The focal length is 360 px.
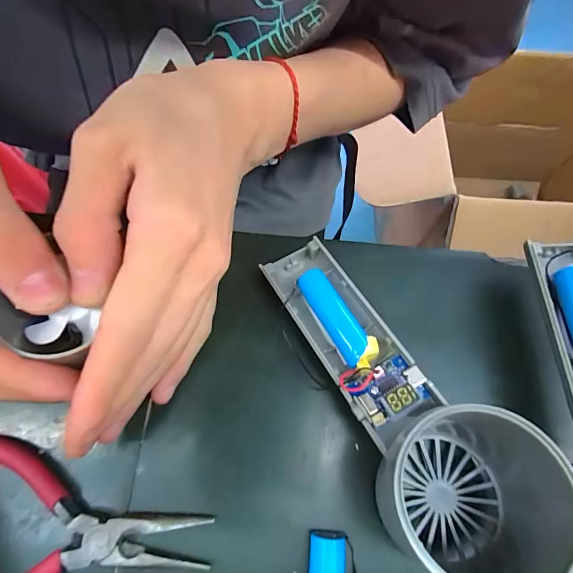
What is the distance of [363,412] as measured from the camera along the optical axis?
0.14 m

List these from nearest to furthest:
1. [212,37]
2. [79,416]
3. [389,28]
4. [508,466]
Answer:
1. [79,416]
2. [508,466]
3. [212,37]
4. [389,28]

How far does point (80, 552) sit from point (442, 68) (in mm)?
348

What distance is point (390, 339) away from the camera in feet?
0.53

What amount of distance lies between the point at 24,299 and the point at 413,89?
0.28 m

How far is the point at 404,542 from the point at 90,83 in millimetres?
300

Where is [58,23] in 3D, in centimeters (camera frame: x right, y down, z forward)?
(-12.4, -14.2, 21.3)

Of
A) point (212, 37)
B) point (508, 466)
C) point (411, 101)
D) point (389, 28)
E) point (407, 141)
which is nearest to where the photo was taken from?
point (508, 466)

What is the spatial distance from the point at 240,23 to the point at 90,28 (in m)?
0.09

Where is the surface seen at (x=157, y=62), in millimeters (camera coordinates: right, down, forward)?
(-80, -138, 239)

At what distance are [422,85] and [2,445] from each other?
1.089ft

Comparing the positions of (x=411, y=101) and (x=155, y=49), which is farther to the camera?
(x=411, y=101)

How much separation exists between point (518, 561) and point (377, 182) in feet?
1.94

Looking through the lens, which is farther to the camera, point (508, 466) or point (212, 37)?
point (212, 37)

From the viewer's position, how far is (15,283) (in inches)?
5.01

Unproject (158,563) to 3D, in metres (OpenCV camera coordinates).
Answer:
(-0.052, 0.113, 0.138)

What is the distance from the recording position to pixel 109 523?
142 millimetres

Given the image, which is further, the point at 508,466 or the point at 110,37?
the point at 110,37

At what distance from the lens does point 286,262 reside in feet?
0.64

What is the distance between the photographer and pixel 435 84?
276 mm

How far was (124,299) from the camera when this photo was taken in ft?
0.41

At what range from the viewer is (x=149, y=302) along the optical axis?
4.91 inches

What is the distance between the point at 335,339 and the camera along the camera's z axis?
0.536 feet
